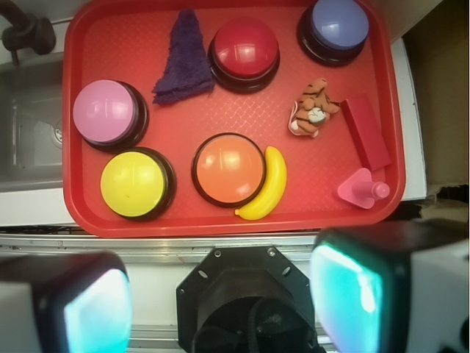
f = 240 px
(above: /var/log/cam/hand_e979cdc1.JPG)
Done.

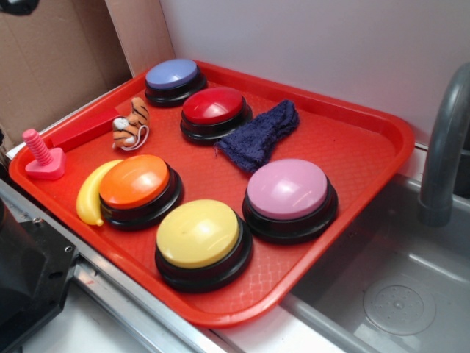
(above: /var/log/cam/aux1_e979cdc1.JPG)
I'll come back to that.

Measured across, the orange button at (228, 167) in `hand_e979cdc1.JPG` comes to 81 millimetres.
